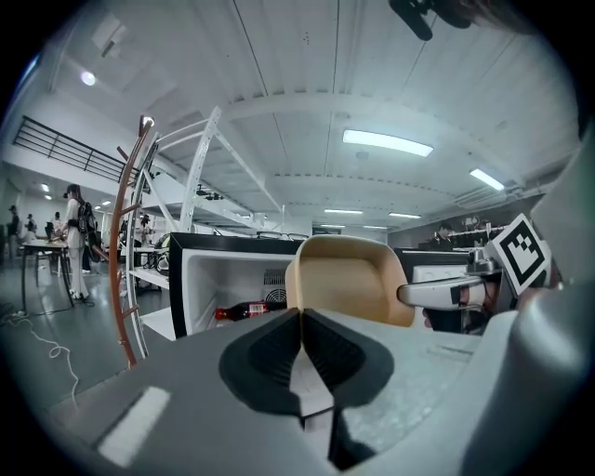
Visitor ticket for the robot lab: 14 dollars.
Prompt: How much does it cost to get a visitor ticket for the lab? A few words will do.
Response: 14 dollars

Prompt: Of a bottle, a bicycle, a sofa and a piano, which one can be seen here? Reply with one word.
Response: Bottle

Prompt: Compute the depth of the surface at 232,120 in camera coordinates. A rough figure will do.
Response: Its depth is about 1.4 meters.

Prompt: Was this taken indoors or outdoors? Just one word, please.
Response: Indoors

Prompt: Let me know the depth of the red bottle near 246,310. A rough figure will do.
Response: It's about 0.3 meters away.

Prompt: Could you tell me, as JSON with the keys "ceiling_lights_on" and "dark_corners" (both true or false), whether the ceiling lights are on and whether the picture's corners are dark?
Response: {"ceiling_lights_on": true, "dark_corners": true}

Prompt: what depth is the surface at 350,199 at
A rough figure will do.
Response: 4.0 meters or so.

